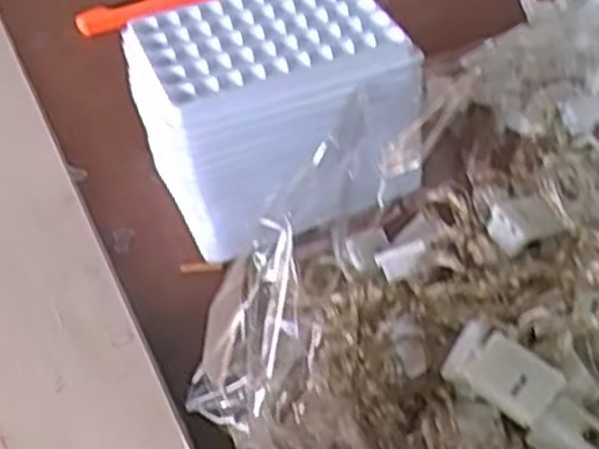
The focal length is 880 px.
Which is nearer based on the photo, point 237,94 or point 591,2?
point 237,94

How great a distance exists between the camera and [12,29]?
2.106 ft

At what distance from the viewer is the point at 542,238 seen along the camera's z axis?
343 millimetres

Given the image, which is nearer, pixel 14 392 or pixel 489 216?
pixel 489 216

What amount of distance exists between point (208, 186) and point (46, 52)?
0.261 metres

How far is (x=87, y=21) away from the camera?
25.18 inches

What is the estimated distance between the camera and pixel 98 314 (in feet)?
4.629

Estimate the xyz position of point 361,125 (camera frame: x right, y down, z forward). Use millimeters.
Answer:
(31, -51, 451)

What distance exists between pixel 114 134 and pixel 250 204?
0.451 feet

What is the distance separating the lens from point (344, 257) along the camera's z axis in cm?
40.5

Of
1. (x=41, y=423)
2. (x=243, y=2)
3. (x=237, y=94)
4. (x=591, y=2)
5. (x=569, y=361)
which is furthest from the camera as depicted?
(x=41, y=423)

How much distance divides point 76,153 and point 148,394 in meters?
0.808

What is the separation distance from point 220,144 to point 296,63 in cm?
5.6

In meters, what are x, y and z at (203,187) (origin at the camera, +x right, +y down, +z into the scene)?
(-0.047, -0.018, 0.429)

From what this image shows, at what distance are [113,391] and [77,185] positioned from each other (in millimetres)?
842

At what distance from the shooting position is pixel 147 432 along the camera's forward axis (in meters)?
1.236

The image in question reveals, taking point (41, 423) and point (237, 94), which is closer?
point (237, 94)

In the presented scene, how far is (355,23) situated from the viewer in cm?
44.7

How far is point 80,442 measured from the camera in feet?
4.074

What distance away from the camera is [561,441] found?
0.285 m

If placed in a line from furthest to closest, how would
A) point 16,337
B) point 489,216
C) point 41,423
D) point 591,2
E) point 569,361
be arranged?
point 16,337, point 41,423, point 591,2, point 489,216, point 569,361

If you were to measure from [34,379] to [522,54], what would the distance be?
1002mm

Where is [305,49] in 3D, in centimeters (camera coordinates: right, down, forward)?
(0.3, -8.8, 44.3)
